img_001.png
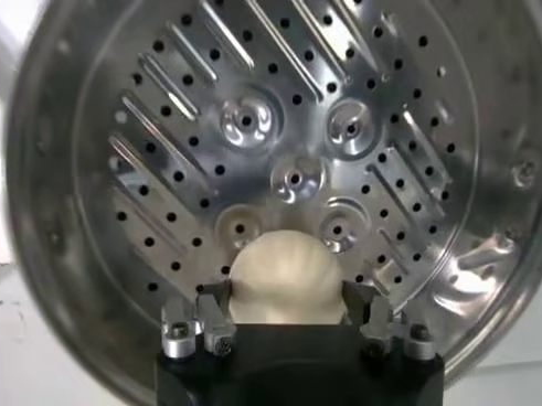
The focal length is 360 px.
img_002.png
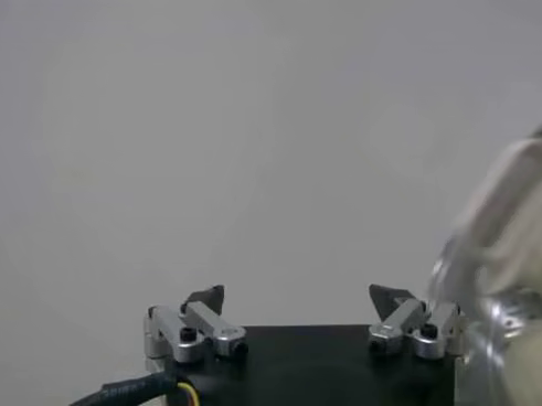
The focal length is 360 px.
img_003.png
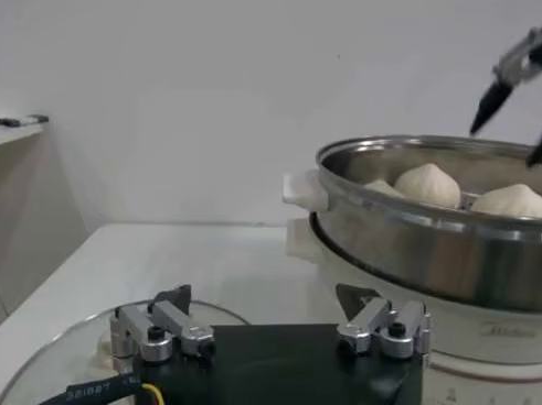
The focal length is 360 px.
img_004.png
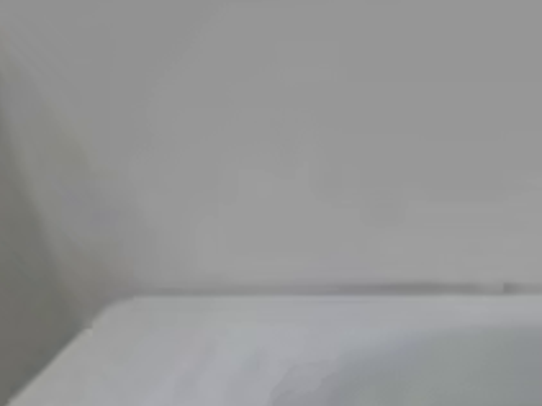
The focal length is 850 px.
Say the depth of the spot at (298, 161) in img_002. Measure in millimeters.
roughly 492 millimetres
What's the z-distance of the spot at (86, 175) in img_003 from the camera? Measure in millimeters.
roughly 703 millimetres
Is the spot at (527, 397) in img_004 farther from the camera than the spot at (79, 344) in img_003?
yep
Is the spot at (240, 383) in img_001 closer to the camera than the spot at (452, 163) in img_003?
yep
